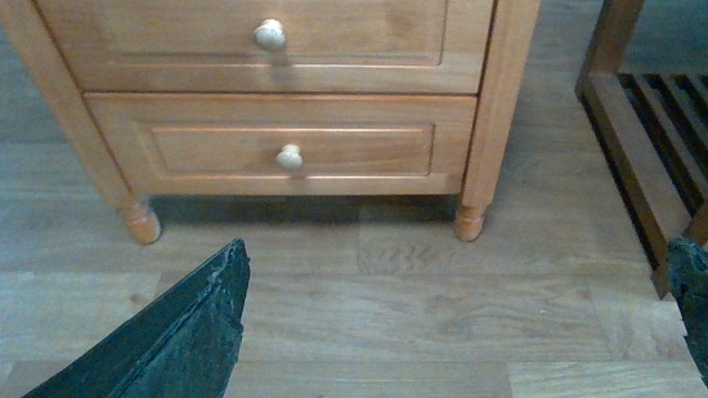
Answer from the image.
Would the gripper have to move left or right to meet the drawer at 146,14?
left
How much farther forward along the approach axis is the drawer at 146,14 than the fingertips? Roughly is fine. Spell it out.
thirty-three centimetres
